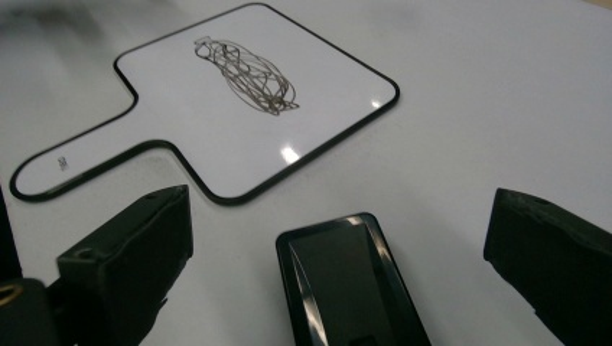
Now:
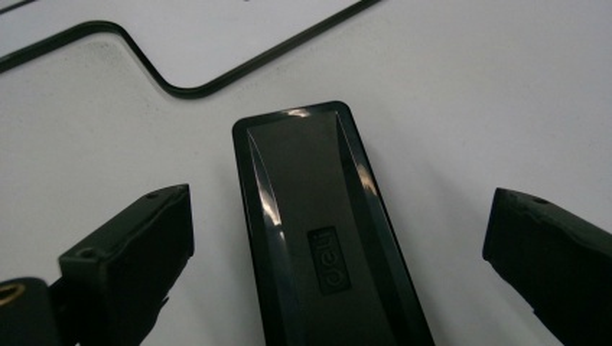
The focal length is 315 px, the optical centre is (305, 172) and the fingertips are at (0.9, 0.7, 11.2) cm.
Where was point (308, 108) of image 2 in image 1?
[340, 220]
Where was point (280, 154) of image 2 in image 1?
[320, 266]
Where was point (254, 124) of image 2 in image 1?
[295, 237]
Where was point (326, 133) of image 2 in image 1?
[358, 244]
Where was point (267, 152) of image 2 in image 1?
[308, 263]
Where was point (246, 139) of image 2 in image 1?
[288, 251]
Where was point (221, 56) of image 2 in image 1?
[257, 167]
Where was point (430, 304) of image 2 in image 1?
out of view
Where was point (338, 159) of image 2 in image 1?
[371, 269]
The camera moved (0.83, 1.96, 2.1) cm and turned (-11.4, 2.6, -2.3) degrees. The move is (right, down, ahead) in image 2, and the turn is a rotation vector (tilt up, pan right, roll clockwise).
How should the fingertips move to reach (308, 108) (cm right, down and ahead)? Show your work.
Same point in image 1: (340, 220)
Lens distortion: small
Corrected for the turn = (340, 220) rotated by (11.4, -2.6, 2.3) degrees = (325, 158)
Parallax in y = 158 - 108 = 50 px
Pixels from centre = 158 - 172 = -14 px
Depth = (focal length · move down - pixels from centre · move ahead) / parallax = (315 · 1.96 - (-14) · 2.1) / 50 = (617.4 - (-29.4)) / 50 = 646.8 / 50 = 12.9 cm
Right of the camera = (x - centre x) · depth / focal length = (308 - 305) · 12.9 / 315 = 0.1 cm
Down from the camera = (y - centre y) · depth / focal length = (108 - 172) · 12.9 / 315 = -2.6 cm
From the fingertips = (right, down, depth) - fingertips = (0.1, -2.6, 12.9) - (0.9, 0.7, 11.2) = (-0.8, -3.3, 1.7) cm
Between the fingers? no
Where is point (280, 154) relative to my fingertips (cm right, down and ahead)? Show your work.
Same point in image 1: (320, 266)
Lens distortion: small
Corrected for the turn = (320, 266) rotated by (11.4, -2.6, 2.3) degrees = (303, 201)
Parallax in y = 201 - 154 = 47 px
Pixels from centre = 201 - 172 = 29 px
Depth = (focal length · move down - pixels from centre · move ahead) / parallax = (315 · 1.96 - 29 · 2.1) / 47 = (617.4 - 60.9) / 47 = 556.5 / 47 = 11.8 cm
Right of the camera = (x - centre x) · depth / focal length = (280 - 305) · 11.8 / 315 = -0.9 cm
Down from the camera = (y - centre y) · depth / focal length = (154 - 172) · 11.8 / 315 = -0.7 cm
From the fingertips = (right, down, depth) - fingertips = (-0.9, -0.7, 11.8) - (0.9, 0.7, 11.2) = (-1.8, -1.4, 0.6) cm
Between the fingers? maybe
